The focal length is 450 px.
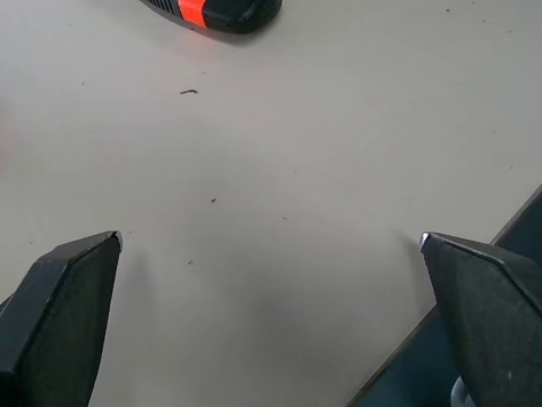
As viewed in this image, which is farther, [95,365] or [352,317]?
[352,317]

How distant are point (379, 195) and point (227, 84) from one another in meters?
0.065

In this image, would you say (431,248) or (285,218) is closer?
(431,248)

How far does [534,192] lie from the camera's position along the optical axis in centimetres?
12.6

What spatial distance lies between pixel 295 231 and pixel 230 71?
0.067m

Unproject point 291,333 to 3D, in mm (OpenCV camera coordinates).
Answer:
(5, 31, 108)

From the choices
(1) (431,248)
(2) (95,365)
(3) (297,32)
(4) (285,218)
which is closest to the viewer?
(2) (95,365)

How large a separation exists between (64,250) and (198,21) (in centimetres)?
11.2

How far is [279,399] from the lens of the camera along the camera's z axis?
0.332ft

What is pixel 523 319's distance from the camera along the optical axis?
0.227 feet

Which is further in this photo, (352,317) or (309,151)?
(309,151)

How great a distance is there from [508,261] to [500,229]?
4.8 centimetres

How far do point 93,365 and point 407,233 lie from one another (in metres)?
0.082

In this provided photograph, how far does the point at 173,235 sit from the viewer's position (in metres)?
0.124

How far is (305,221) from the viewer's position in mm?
123

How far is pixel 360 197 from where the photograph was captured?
12.6 centimetres

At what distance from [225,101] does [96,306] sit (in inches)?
3.44

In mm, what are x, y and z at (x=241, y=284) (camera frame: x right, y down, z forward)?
(-8, 21, 115)

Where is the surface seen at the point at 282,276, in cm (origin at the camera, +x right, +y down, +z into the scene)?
(0.3, 1.9, 11.6)

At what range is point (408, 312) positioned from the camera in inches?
4.36

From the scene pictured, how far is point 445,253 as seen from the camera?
96mm

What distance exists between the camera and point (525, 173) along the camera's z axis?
128 mm

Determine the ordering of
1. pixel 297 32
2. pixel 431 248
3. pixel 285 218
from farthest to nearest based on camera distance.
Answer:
pixel 297 32 > pixel 285 218 > pixel 431 248
